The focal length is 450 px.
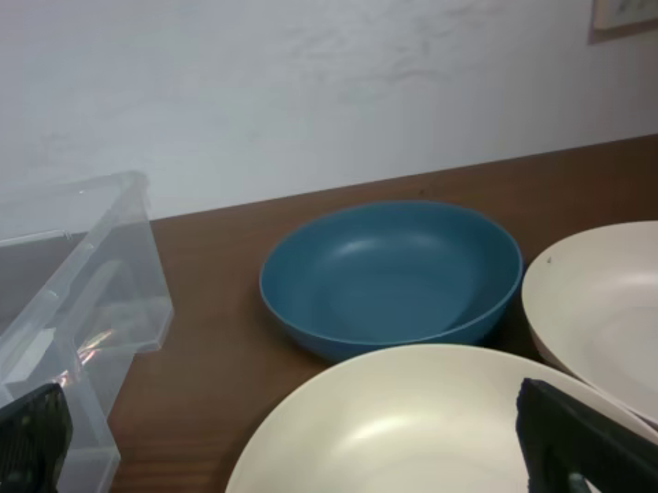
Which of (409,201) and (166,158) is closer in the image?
(409,201)

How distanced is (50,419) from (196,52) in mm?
534

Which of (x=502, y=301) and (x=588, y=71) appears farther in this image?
(x=588, y=71)

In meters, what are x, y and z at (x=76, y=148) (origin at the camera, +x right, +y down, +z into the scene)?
(-0.349, -0.135, 0.578)

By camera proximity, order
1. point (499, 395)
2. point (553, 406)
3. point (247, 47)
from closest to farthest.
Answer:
point (553, 406), point (499, 395), point (247, 47)

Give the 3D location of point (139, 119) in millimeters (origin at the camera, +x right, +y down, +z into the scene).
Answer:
(-252, -168, 565)

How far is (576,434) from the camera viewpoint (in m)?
0.078

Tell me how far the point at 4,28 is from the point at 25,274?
32.4cm

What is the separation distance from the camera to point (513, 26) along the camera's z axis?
0.540 meters

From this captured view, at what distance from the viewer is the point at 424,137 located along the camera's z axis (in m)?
0.600

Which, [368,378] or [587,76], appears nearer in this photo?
[368,378]

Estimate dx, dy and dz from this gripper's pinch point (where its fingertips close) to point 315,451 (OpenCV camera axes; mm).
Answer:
(2, 83, 161)

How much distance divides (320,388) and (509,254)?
18.4 cm

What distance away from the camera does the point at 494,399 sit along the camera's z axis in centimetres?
26.7

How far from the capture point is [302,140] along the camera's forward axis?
1.943 feet

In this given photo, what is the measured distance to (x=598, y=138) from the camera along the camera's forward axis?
614 millimetres

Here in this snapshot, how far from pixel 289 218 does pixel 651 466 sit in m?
0.511

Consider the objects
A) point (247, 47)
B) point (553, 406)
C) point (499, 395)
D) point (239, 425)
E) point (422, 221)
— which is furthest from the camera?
point (247, 47)

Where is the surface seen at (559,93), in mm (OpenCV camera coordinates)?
(286, -191, 584)

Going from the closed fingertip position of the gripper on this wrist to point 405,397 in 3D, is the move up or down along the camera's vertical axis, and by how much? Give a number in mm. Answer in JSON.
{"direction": "down", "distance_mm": 58}

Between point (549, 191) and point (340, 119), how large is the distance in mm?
259

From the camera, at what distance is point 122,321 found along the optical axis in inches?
13.28

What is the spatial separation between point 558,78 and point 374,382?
19.17 inches

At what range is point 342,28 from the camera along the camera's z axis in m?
0.529

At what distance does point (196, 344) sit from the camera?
0.377 metres

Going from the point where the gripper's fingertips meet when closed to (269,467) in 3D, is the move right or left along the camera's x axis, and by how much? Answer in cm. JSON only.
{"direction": "left", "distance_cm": 2.2}

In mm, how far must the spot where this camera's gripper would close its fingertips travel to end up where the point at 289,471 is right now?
171
